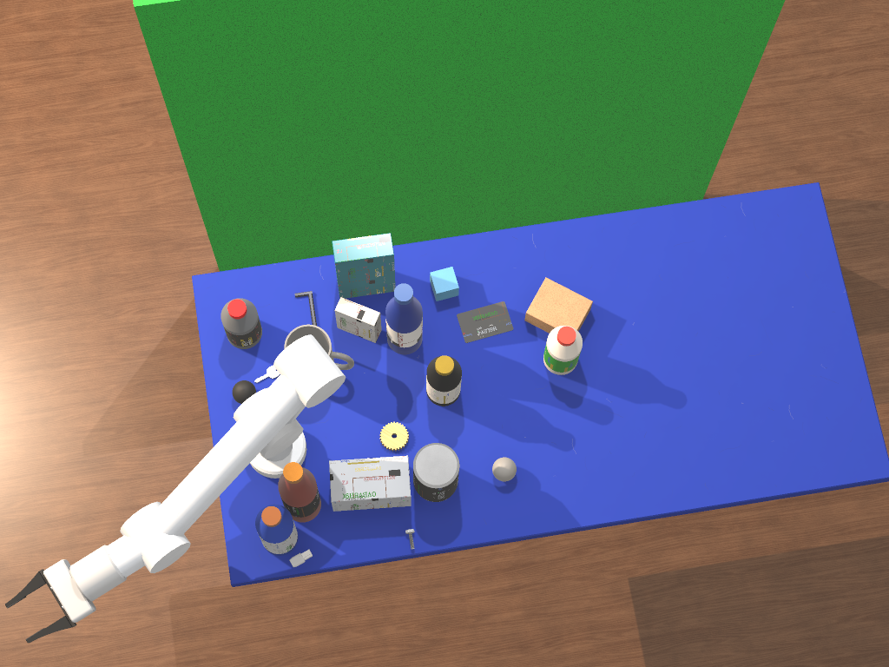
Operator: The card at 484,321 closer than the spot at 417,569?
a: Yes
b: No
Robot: a
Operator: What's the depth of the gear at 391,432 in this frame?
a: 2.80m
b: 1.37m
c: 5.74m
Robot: a
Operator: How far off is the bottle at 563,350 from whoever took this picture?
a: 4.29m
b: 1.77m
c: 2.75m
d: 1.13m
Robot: c
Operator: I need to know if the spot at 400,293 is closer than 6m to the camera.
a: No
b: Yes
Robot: b
